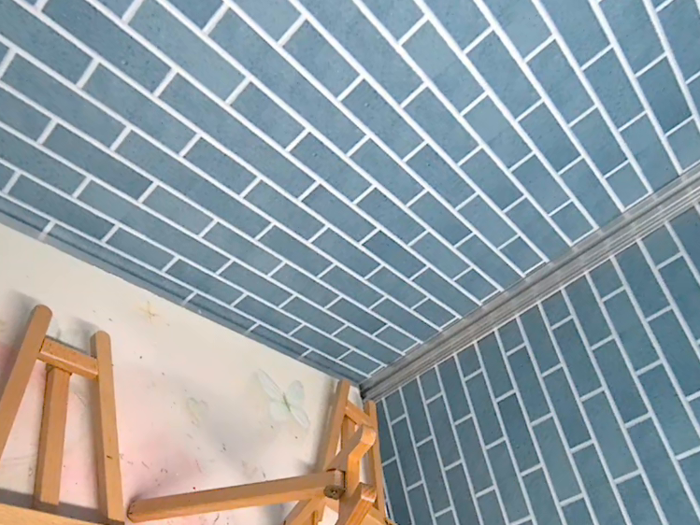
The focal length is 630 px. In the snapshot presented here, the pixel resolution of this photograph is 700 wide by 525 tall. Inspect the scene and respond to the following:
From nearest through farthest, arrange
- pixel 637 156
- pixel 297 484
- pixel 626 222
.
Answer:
1. pixel 297 484
2. pixel 637 156
3. pixel 626 222

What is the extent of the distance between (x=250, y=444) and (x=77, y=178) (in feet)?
1.235

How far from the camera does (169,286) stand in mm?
882

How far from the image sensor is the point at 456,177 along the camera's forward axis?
0.864 metres

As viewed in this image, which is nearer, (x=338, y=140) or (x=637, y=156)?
(x=338, y=140)

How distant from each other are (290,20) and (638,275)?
25.06 inches

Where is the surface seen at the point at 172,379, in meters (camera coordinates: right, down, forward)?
(-0.228, 0.142, 0.771)

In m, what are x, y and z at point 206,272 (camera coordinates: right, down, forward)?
(-0.206, 0.019, 0.882)

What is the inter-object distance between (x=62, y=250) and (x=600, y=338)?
774 millimetres

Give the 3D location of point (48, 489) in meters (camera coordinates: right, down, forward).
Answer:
(-0.287, 0.201, 0.552)

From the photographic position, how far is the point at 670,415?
873 mm

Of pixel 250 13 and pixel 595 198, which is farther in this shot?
pixel 595 198

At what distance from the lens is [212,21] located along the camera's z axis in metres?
0.644

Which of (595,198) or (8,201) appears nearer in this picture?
(8,201)

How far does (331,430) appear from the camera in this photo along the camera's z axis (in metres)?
0.993

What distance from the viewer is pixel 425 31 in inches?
27.69

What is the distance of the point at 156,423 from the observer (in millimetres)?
715

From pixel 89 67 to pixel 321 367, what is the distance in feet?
1.936

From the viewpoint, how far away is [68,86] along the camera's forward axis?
2.150 ft

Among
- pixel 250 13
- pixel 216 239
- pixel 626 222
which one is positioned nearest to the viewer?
pixel 250 13

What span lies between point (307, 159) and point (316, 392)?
1.264 feet

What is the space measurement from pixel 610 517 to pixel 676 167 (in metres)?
0.470

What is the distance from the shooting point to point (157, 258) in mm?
842
